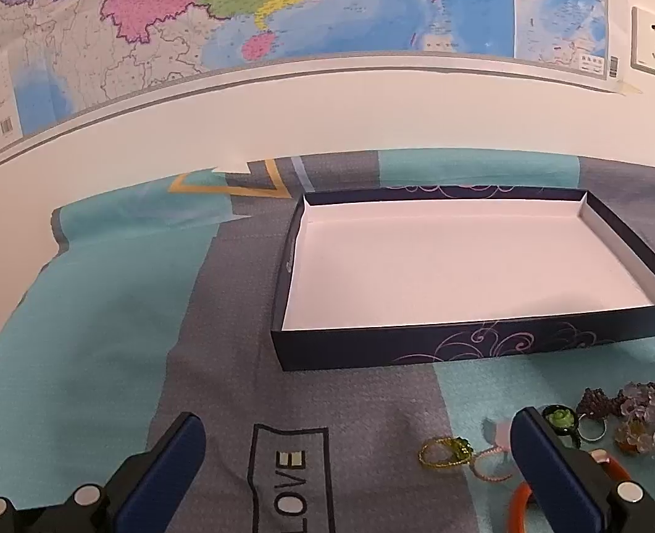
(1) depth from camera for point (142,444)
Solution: 177 mm
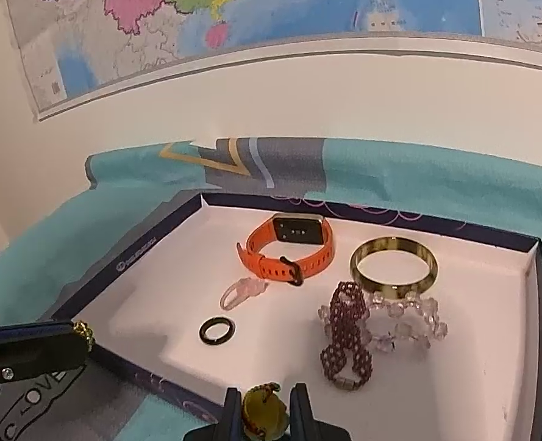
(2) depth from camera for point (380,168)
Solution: 360 mm
